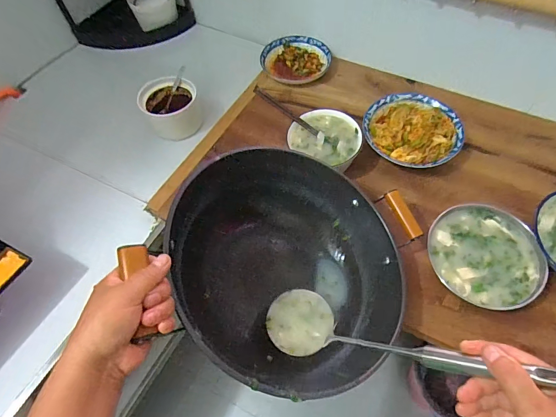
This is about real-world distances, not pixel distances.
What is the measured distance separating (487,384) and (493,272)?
0.28 m

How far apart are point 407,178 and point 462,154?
17.0 cm

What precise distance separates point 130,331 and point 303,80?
0.72m

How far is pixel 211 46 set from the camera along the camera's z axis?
112.5cm

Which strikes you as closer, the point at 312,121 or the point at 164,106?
the point at 312,121

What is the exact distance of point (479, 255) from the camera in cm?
54.8

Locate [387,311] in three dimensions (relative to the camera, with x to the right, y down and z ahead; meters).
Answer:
(0.170, 0.159, 0.531)

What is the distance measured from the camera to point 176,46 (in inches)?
42.94

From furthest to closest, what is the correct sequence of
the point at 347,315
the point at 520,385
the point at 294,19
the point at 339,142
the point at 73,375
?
the point at 294,19
the point at 339,142
the point at 347,315
the point at 73,375
the point at 520,385

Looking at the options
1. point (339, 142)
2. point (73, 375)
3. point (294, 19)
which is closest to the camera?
point (73, 375)

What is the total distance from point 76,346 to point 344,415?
1.03 m

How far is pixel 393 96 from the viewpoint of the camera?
2.503 ft

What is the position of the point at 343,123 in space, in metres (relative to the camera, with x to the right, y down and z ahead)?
(0.135, -0.171, 0.705)

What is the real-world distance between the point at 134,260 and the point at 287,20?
0.99m

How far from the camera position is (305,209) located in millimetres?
610

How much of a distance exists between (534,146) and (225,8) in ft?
3.04

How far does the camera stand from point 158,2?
40.22 inches

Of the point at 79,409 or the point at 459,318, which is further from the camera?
the point at 459,318

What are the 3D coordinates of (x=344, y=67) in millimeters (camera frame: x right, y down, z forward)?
(174, -368, 906)

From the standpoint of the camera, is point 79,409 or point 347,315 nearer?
point 79,409

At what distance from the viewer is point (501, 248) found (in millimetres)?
550

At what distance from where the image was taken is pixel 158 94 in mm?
846

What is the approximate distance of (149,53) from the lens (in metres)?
1.06
